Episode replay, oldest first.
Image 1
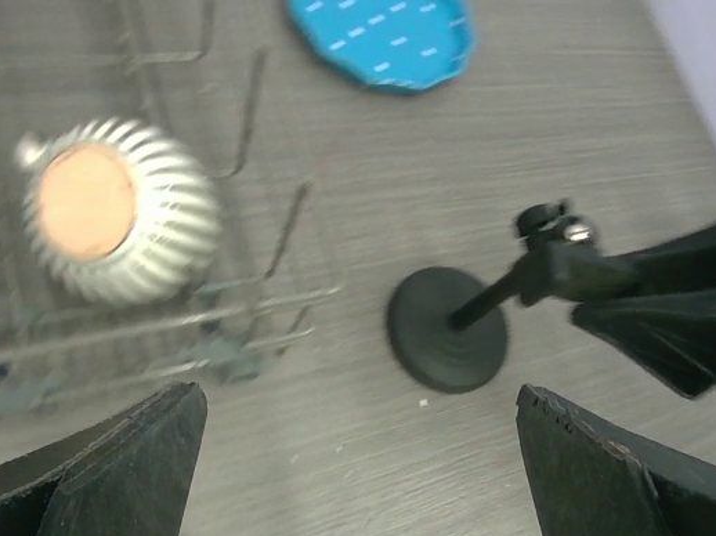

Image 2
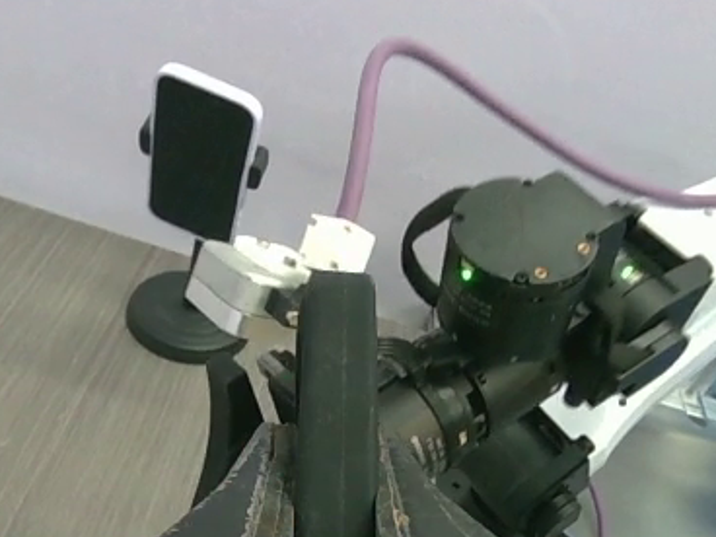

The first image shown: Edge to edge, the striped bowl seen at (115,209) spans 10.3 centimeters.
